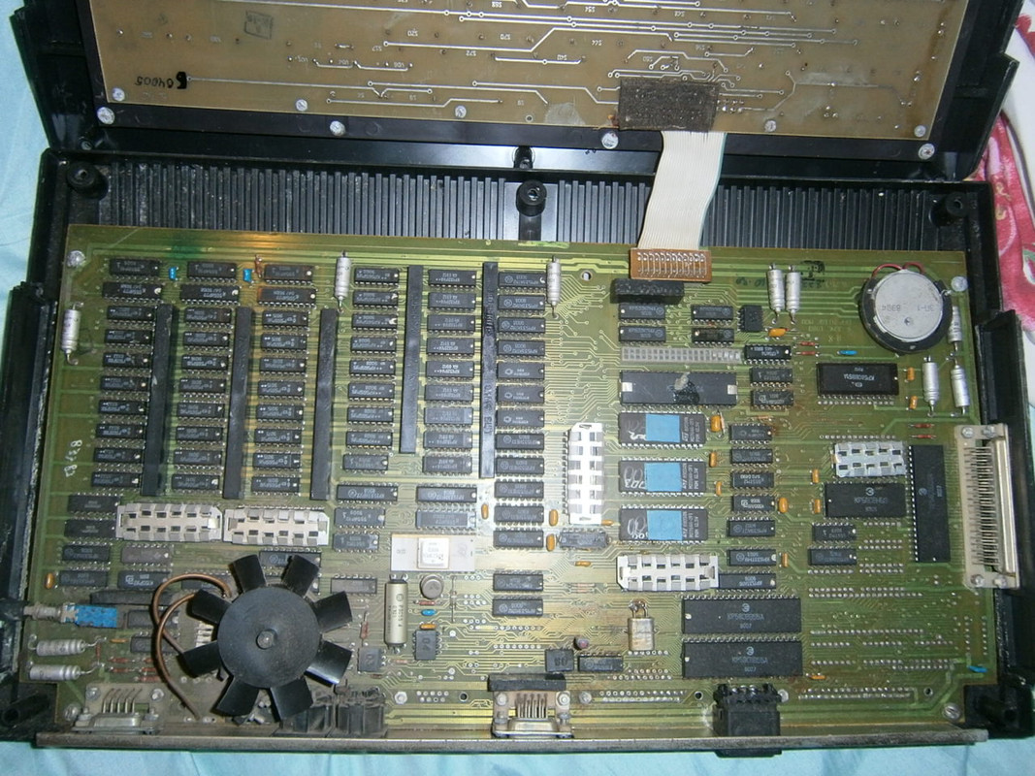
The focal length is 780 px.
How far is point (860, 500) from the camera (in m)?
0.33
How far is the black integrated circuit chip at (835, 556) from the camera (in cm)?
32.7
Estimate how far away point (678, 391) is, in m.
0.33
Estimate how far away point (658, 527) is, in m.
0.32
